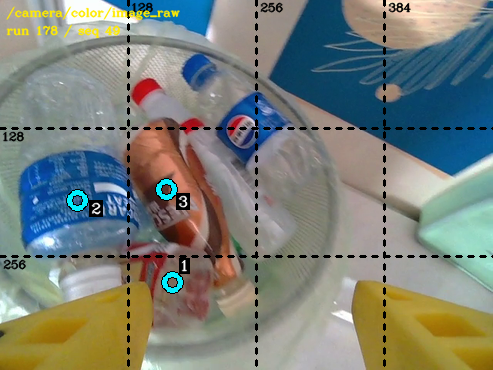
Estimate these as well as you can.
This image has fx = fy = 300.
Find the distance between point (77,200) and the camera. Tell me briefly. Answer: The scene depth at point (77,200) is 6.4 inches.
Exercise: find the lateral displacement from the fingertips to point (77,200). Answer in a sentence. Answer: Centering the tool tip on point (77,200) calls for a sideways translation of 3.7 inches to the left.
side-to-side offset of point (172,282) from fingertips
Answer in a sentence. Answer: In the left-right direction, point (172,282) is displaced from the claw by 1.9 inches to the left.
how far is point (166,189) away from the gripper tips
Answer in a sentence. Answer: From the end effector fingertips to point (166,189) it is 5.5 inches.
